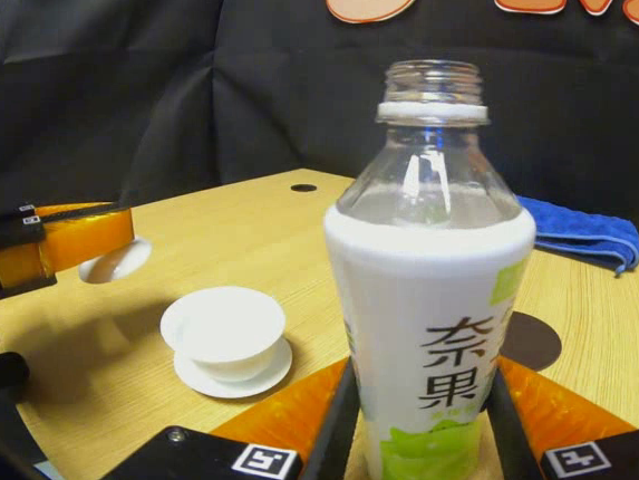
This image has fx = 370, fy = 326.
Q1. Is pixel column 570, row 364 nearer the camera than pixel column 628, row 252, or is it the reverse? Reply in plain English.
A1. Pixel column 570, row 364, it seems.

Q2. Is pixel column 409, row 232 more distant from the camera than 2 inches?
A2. yes

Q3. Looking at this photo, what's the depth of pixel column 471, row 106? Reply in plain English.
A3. I'd estimate 3.1 inches.

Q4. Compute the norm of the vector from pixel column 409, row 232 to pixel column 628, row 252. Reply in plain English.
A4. Looks like 16.2 inches.

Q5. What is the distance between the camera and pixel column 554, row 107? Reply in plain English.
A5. Somewhere near 15.3 inches.

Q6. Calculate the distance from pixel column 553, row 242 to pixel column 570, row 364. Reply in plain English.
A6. About 9.0 inches apart.

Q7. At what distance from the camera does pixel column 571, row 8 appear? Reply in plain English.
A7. Its depth is about 11.7 inches.

